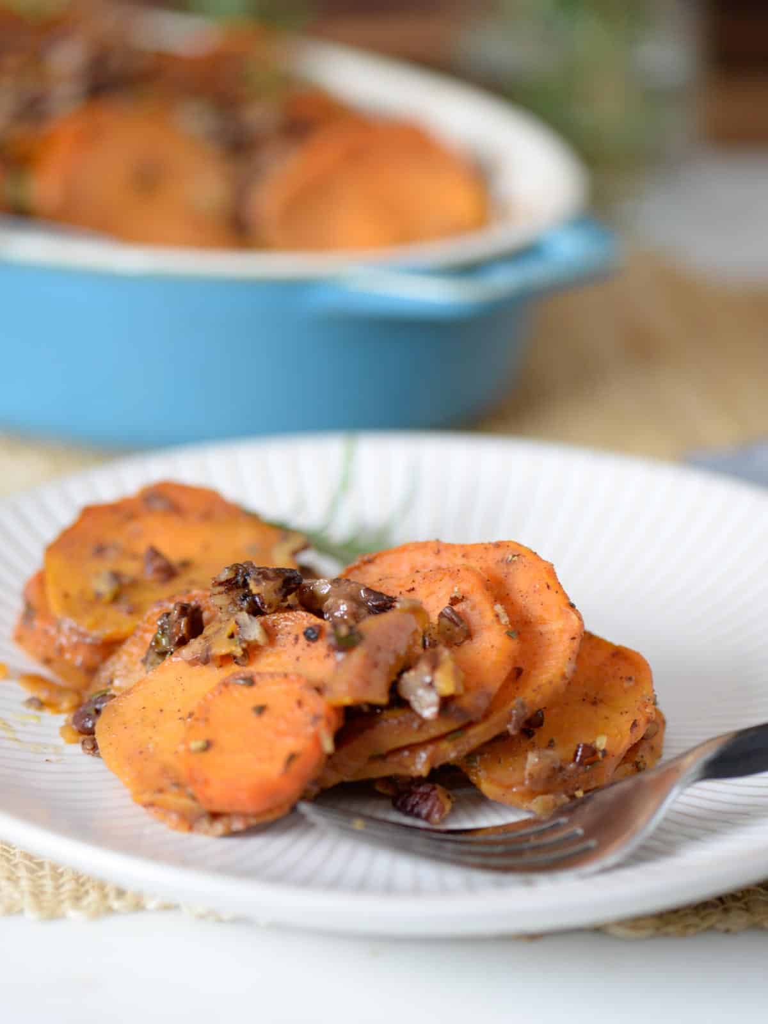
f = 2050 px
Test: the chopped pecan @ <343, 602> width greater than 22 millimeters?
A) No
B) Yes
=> A
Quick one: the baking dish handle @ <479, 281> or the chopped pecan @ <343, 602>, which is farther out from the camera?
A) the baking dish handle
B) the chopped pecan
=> A
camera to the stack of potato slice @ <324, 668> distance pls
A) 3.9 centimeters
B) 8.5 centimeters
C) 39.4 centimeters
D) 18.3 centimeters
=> C
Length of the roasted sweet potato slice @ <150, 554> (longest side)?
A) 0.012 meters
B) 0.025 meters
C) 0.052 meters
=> C
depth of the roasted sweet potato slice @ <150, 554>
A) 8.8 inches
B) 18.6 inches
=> B
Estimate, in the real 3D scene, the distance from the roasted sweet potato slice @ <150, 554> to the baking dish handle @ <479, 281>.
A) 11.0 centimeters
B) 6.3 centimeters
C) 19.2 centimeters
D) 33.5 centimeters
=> C
